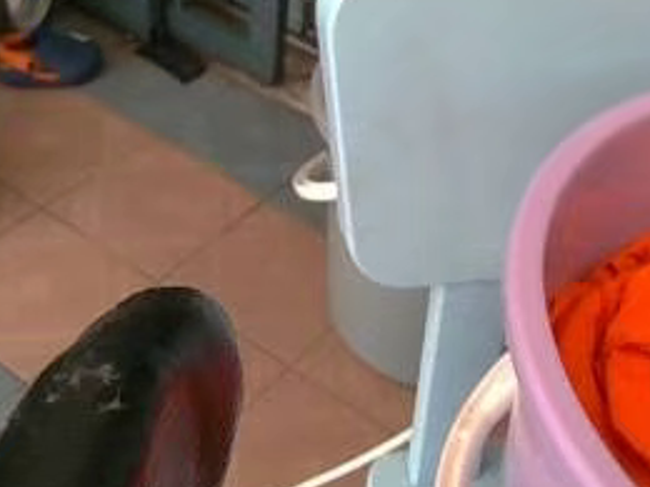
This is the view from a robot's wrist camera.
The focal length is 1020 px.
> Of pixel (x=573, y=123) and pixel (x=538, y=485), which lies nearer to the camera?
pixel (x=538, y=485)
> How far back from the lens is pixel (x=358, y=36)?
45.7 cm
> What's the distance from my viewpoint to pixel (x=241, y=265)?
119.0 cm
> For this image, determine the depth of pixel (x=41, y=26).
145.1 cm
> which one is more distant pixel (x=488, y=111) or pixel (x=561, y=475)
pixel (x=488, y=111)
